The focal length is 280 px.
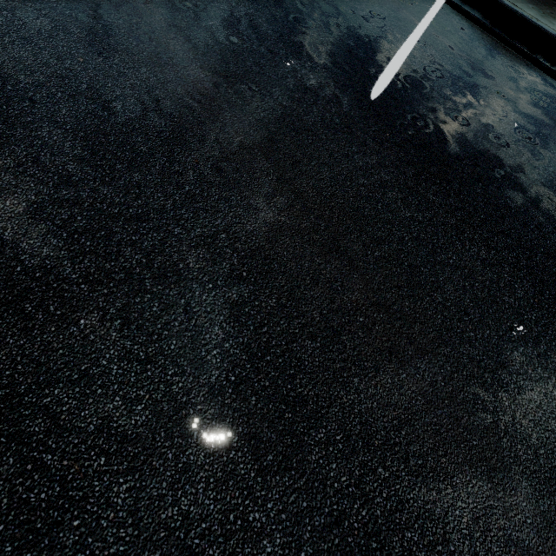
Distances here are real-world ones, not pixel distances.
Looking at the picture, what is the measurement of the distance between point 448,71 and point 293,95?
237 cm

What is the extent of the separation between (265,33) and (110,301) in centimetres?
299

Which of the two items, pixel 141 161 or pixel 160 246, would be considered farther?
pixel 141 161

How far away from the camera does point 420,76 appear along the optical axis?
305 centimetres

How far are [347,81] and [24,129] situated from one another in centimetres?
253

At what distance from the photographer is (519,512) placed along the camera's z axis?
3.72 feet

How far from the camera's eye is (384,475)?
1.09 meters

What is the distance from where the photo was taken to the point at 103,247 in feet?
4.23

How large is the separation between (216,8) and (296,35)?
0.82 meters

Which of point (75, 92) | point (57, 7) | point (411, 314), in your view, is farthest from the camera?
point (57, 7)

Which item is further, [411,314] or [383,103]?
[383,103]

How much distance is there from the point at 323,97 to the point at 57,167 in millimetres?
2037

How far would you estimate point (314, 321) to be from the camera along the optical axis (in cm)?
134

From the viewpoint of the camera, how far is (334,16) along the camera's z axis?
335 cm

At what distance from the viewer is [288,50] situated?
2.65 meters

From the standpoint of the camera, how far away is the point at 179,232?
1.42 metres

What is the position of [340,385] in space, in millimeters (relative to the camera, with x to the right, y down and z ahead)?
(273, 472, 1223)

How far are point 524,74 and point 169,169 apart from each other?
17.0 feet

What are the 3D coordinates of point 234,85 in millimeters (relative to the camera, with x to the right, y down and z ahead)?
(-342, -1498, 2164)

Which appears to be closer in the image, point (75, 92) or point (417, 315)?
point (417, 315)

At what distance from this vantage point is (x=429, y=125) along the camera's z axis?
2.55 m

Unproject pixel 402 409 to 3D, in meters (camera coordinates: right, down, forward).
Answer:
(0.55, 0.58, 1.23)

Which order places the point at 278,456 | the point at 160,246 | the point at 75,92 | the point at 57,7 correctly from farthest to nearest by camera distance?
the point at 57,7, the point at 75,92, the point at 160,246, the point at 278,456
